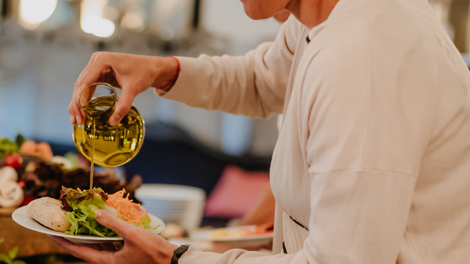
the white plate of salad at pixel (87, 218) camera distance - 1.70 meters.
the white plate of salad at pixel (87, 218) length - 0.25 meters.
